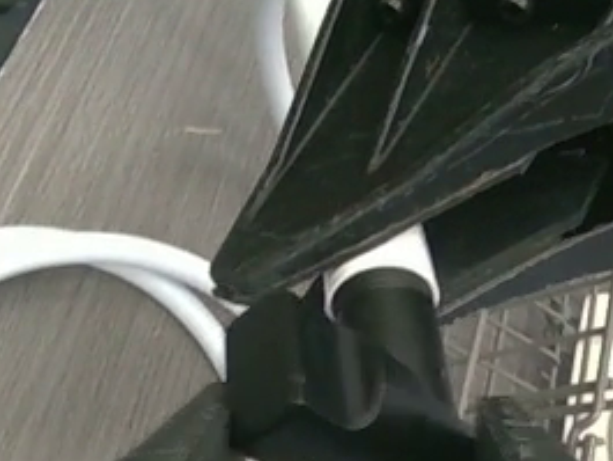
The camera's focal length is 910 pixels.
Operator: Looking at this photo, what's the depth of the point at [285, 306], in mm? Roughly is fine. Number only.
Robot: 133
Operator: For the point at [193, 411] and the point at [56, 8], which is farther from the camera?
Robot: point at [56, 8]
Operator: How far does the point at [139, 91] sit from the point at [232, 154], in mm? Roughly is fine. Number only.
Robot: 59
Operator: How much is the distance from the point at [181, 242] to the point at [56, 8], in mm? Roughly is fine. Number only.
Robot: 128
